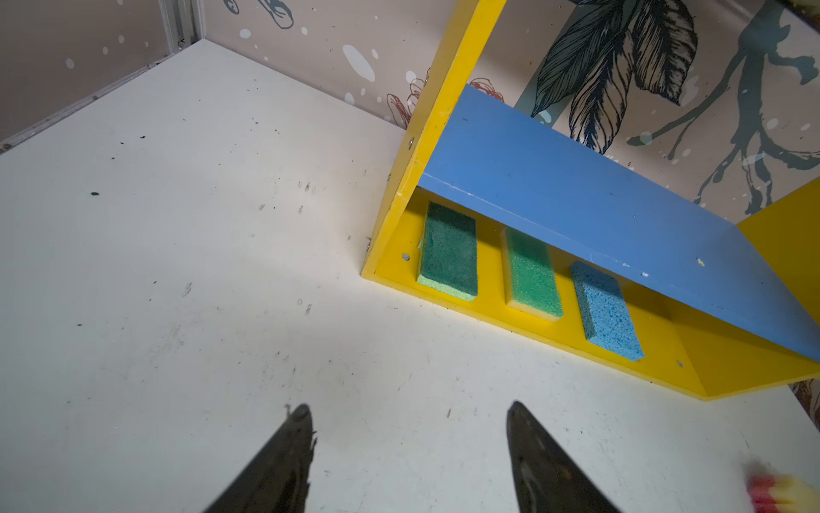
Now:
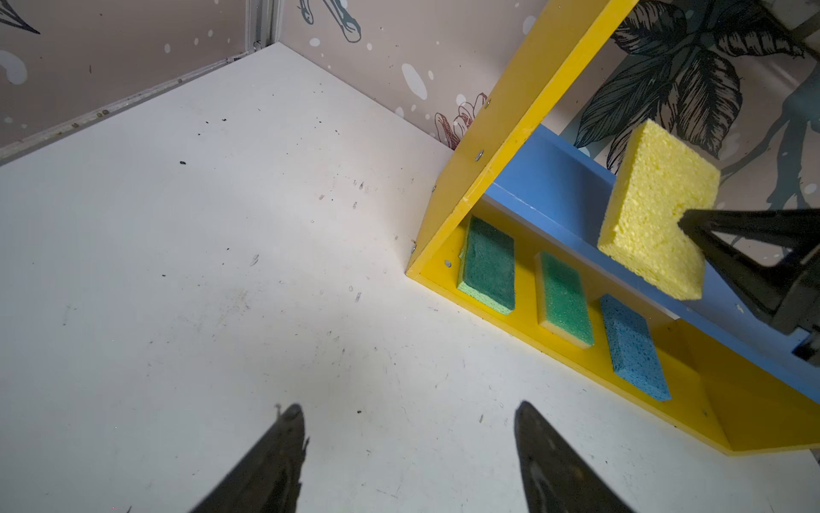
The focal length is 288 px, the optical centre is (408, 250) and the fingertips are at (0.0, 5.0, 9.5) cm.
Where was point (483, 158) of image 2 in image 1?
[412, 147]
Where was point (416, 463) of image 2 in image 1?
[380, 473]
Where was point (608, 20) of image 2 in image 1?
out of view
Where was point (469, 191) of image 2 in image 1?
[401, 185]
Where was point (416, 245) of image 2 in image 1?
[371, 242]
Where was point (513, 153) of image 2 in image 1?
[436, 140]
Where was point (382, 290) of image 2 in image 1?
[336, 298]
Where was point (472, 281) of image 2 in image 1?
[430, 273]
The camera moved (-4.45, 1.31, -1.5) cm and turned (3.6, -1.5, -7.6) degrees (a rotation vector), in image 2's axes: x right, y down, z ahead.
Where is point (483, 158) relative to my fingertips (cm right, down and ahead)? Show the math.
Same point in image 1: (412, 147)
Lens distortion: small
Corrected for the turn = (412, 147) rotated by (-3.6, 1.5, 7.6) degrees = (432, 169)
Shift in x = 432 - 483 = -51 px
Pixels from centre = 432 - 408 = 24 px
Depth = (focal length * move right - pixels from centre * move ahead) / shift = (288 * (-4.45) - 24 * (-1.5)) / (-51) = (-1281.6 - (-36)) / (-51) = -1245.6 / (-51) = 24.4 cm
Right of the camera ~ 6.4 cm
Down from the camera ~ -7.3 cm
From the fingertips = (right, down, depth) - fingertips = (6.4, -7.3, 24.4) - (0.0, 5.0, 9.5) = (6.4, -12.3, 14.9) cm
If I closed now, would that point be between the fingertips? no
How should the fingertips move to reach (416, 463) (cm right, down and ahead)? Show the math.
Same point in image 1: (380, 473)
Lens distortion: small
Corrected for the turn = (380, 473) rotated by (-3.6, 1.5, 7.6) degrees = (354, 497)
Shift in x = 354 - 416 = -62 px
Pixels from centre = 354 - 408 = -54 px
Depth = (focal length * move right - pixels from centre * move ahead) / shift = (288 * (-4.45) - (-54) * (-1.5)) / (-62) = (-1281.6 - 81) / (-62) = -1362.6 / (-62) = 22.0 cm
Right of the camera ~ 0.6 cm
Down from the camera ~ 15.2 cm
From the fingertips = (right, down, depth) - fingertips = (0.6, 15.2, 22.0) - (0.0, 5.0, 9.5) = (0.6, 10.2, 12.5) cm
If I closed now, would that point be between the fingertips? no
